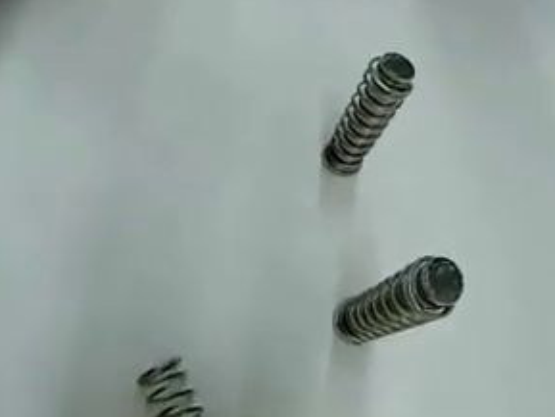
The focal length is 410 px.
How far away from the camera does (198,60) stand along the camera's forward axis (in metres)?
0.180

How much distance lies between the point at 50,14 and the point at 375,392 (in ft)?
0.788

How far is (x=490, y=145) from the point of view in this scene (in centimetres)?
19.8

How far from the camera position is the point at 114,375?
0.116m

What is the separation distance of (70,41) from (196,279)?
139mm

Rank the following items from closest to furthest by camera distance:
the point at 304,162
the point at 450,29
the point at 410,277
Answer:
the point at 410,277 → the point at 304,162 → the point at 450,29

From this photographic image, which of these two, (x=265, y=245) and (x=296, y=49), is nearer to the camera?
(x=265, y=245)

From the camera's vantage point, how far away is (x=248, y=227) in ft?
0.485

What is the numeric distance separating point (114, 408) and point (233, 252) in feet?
0.222

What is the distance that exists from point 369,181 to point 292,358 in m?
0.079

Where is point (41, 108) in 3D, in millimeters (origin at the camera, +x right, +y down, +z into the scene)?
(-100, -48, 154)

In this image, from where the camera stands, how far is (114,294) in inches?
5.02

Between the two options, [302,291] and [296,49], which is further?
[296,49]

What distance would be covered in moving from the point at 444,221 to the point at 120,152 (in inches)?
5.45

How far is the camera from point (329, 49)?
0.658ft

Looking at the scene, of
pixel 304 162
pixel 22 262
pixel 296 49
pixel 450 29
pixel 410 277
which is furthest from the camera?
pixel 450 29

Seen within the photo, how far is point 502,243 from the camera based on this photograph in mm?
173

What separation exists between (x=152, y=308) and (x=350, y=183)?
9.2 cm

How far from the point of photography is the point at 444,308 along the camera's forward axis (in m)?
0.088

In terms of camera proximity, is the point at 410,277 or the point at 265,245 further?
the point at 265,245

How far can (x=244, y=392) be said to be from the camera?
12.3cm

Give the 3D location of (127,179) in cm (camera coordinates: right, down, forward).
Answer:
(-5.6, -1.2, 14.7)

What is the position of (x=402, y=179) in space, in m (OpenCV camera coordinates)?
(0.055, -0.014, 0.173)
